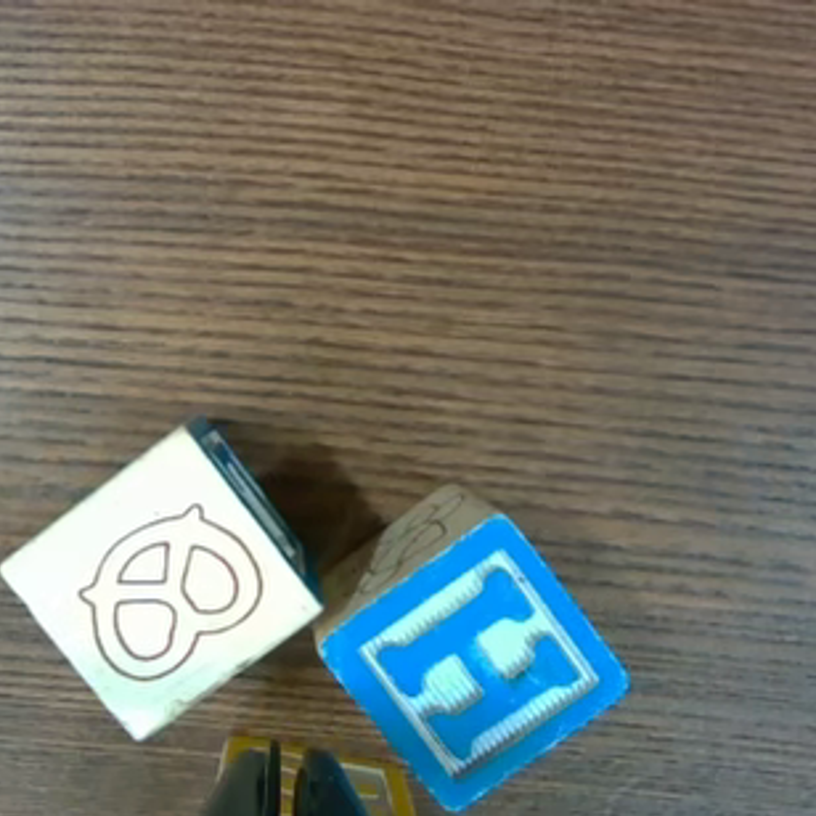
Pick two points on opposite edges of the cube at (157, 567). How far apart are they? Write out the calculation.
Actual size ≈ 2.9 cm
Edges: (98, 488), (236, 672)
Size in pixels = √((236 - 98)² + (672 - 488)²) = 230 px
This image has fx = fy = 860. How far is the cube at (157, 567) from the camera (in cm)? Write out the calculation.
Distance = focal length × actual size / size in pixels = 860 × 2.9 / 230 = 10.8 cm
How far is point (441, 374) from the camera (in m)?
0.134
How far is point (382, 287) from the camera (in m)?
0.133
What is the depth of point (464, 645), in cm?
10.9
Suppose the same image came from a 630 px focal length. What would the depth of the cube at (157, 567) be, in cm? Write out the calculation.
Distance = focal length × actual size / size in pixels = 630 × 2.9 / 230 = 7.9 cm
